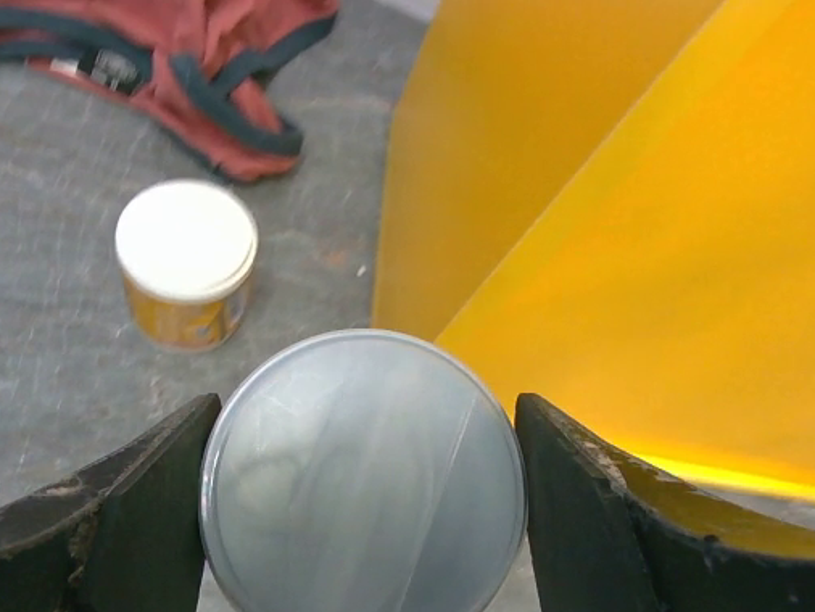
[request] Tell me the width of the white lid at pixel (184, 235) in the real world.
(1) 7 centimetres
(2) 11 centimetres
[reply] (1)
[request] Find the distance between the white lid at pixel (184, 235) and the camera.
(1) 16 centimetres
(2) 30 centimetres
[reply] (2)
